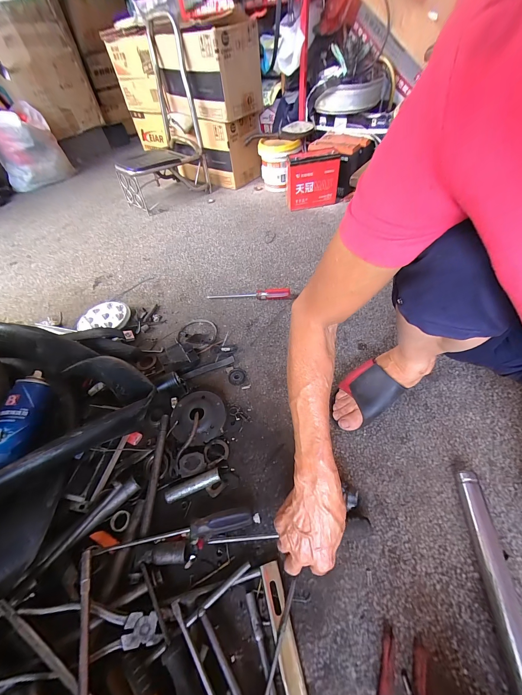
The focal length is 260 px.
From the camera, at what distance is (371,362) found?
48.9 centimetres

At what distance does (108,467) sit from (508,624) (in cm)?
57.4

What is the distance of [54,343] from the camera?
0.53 metres

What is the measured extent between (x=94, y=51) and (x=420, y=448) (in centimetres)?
207.0

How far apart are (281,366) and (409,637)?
432mm

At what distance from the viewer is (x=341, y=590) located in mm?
354

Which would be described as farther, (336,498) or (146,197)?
(146,197)

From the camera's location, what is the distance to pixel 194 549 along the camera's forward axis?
390mm

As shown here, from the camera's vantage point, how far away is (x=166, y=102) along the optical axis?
1048 mm

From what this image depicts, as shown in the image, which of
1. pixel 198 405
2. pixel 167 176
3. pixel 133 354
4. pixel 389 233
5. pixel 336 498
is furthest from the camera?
pixel 167 176

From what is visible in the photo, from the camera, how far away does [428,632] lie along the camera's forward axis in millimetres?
325

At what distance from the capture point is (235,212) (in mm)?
1079

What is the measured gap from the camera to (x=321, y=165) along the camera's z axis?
2.998 ft

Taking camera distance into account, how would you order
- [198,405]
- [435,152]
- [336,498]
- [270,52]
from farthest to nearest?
[270,52] → [198,405] → [336,498] → [435,152]

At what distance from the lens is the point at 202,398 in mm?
519

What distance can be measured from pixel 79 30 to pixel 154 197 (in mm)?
978

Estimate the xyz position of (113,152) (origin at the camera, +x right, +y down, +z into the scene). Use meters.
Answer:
(-0.893, -1.189, 1.596)

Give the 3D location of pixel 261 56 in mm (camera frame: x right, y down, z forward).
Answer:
(2, -1078, 971)

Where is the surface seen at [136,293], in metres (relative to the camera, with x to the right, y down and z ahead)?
(-0.375, -0.162, 0.792)

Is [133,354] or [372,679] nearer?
[372,679]

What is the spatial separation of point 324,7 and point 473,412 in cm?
130.3

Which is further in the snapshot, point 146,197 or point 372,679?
point 146,197

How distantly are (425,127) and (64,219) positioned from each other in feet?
4.62
